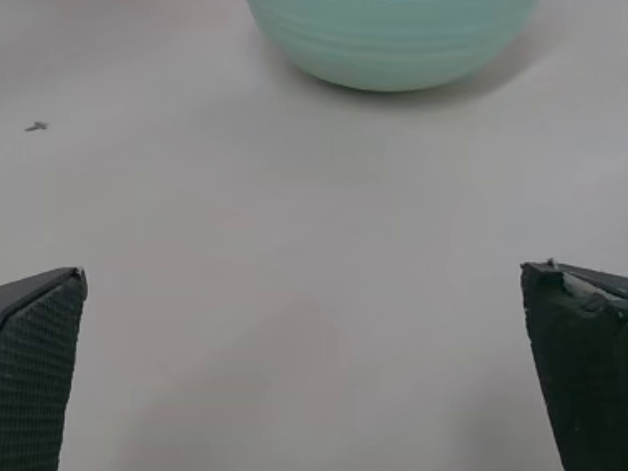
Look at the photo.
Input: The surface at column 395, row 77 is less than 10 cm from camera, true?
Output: No
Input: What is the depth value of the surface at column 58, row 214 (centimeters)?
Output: Looks like 20.5 cm.
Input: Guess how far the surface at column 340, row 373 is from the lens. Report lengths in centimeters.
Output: The surface at column 340, row 373 sits about 15.4 cm away.
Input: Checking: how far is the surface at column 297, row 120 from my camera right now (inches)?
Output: Approximately 10.0 in.
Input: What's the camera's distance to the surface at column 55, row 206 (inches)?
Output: Depth: 8.2 in.
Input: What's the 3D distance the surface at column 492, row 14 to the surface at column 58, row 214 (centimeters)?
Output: Approximately 16.7 cm.
